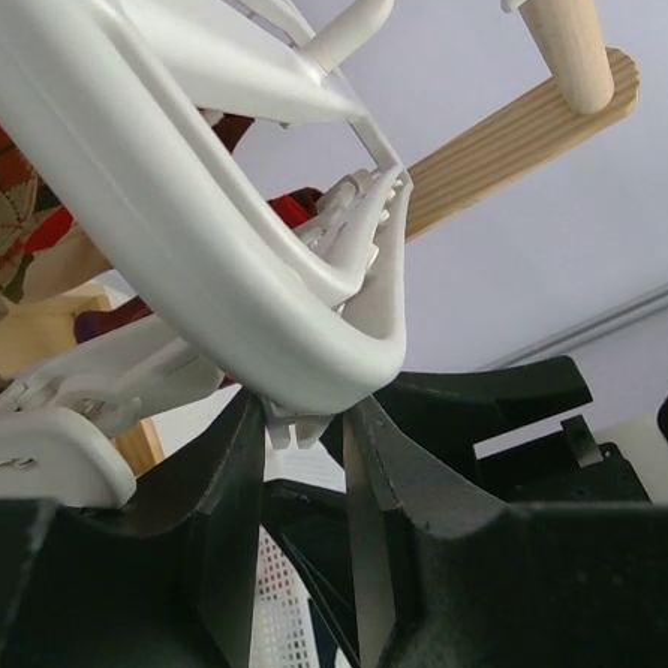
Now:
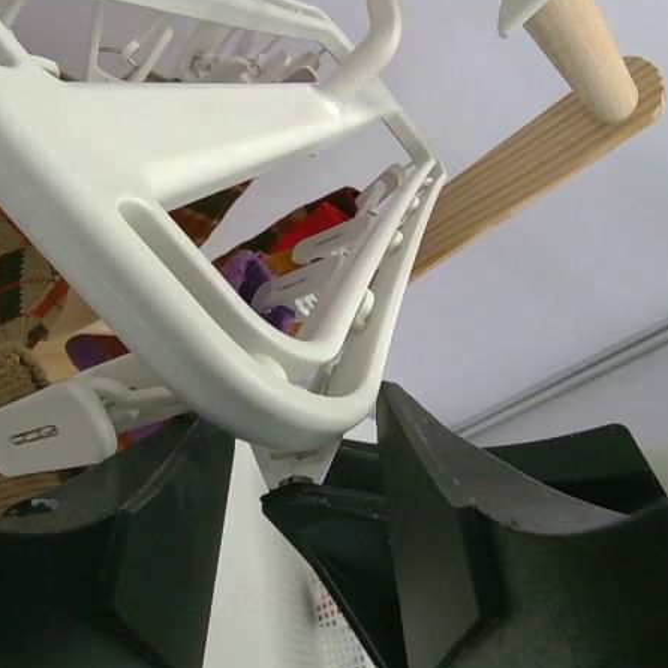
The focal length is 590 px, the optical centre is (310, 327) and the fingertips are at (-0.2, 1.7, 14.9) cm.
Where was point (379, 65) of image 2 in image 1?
[367, 34]
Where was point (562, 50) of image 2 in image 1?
[552, 34]
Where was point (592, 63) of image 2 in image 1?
[578, 50]
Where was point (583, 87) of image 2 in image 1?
[565, 74]
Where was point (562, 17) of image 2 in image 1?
out of view
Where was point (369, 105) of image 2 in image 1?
[343, 93]
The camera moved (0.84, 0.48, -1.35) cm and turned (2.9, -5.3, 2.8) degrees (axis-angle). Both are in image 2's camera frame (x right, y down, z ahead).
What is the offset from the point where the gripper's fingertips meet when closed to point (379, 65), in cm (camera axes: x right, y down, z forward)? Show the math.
Same point in image 1: (367, 34)
Lens distortion: small
With the camera's turn undone = (367, 34) rotated by (-2.9, 5.3, -2.8) degrees = (407, 63)
Disparity in x = 407 − 379 = 28 px
Pixels from centre = 407 − 310 = 97 px
Depth = (focal length × move right − pixels from centre × move ahead) ÷ disparity = (590 × 0.84 − 97 × (-1.35)) ÷ 28 = (495.6 − (-130.95)) ÷ 28 = 626.55 ÷ 28 = 22.4 cm
Right of the camera = (x − centre x) × depth ÷ focal length = (379 − 310) × 22.4 ÷ 590 = 2.6 cm
Down from the camera = (y − centre y) × depth ÷ focal length = (65 − 327) × 22.4 ÷ 590 = -9.9 cm
Offset = (right, down, depth) − fingertips = (2.6, -9.9, 22.4) − (-0.2, 1.7, 14.9) = (2.8, -11.6, 7.5) cm
Between the fingers? no
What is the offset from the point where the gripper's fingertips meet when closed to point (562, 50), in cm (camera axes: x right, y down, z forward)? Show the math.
Same point in image 1: (552, 34)
Lens distortion: small
With the camera's turn undone = (552, 34) rotated by (-2.9, 5.3, -2.8) degrees = (597, 46)
Disparity in x = 597 − 562 = 35 px
Pixels from centre = 597 − 310 = 287 px
Depth = (focal length × move right − pixels from centre × move ahead) ÷ disparity = (590 × 0.84 − 287 × (-1.35)) ÷ 35 = (495.6 − (-387.45)) ÷ 35 = 883.05 ÷ 35 = 25.2 cm
Right of the camera ≈ 10.9 cm
Down from the camera ≈ -12.0 cm
Offset = (right, down, depth) − fingertips = (10.9, -12.0, 25.2) − (-0.2, 1.7, 14.9) = (11.1, -13.7, 10.3) cm
Between the fingers? no
